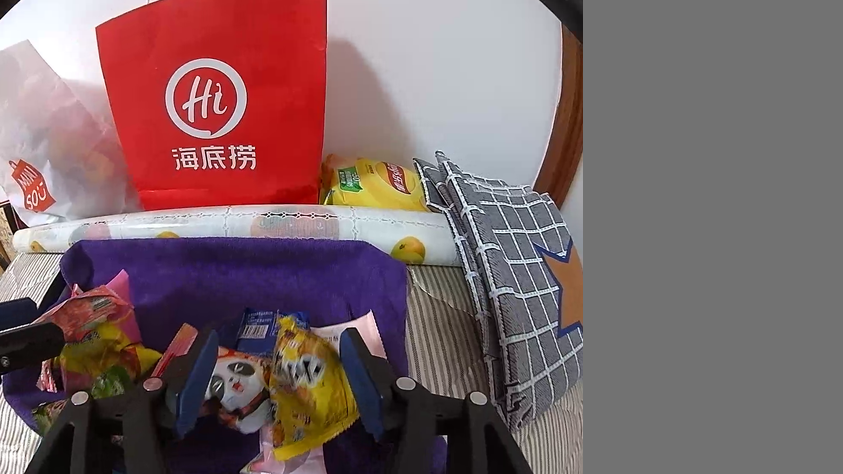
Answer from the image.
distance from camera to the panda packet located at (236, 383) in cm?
12.2cm.
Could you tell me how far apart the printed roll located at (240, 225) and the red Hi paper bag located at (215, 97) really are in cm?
12.7cm.
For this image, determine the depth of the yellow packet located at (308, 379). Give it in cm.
12.2cm.
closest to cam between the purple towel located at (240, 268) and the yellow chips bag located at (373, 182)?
The purple towel.
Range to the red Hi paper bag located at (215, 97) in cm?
21.4cm.
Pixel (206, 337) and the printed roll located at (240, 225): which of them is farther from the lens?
The printed roll located at (240, 225).
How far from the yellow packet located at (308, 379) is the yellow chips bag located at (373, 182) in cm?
25.2cm.
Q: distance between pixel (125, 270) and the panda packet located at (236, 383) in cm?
19.8cm.
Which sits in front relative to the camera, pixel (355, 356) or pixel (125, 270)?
Pixel (355, 356).
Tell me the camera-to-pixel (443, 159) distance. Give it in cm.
25.3cm.
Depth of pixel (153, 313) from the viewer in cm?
21.1cm.
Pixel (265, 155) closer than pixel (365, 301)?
No.
